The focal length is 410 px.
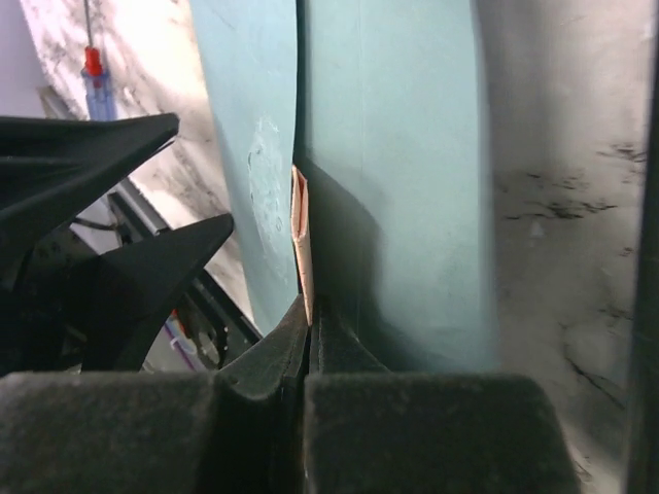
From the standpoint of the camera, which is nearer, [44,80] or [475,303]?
[475,303]

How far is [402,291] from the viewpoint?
0.453 ft

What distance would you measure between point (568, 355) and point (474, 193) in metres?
0.050

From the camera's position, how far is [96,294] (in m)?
0.209

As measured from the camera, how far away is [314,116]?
0.135 m

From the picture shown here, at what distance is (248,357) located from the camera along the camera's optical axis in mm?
88

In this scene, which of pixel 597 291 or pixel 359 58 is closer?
pixel 597 291

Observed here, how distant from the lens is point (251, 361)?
85 millimetres

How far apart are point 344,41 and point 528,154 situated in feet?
0.200

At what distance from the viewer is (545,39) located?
8.1 centimetres

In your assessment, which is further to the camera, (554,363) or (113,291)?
(113,291)

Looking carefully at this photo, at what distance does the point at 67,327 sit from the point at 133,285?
34mm

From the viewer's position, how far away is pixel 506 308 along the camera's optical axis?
114 millimetres

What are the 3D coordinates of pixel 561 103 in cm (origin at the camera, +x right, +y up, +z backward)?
(4.8, 3.1, -8.3)

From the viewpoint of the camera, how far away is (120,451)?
1.17 inches

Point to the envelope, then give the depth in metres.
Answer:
(396, 154), 0.117 metres

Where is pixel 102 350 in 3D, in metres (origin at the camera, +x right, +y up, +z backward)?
(-0.107, -0.047, -0.187)

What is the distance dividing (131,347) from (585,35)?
20.1cm
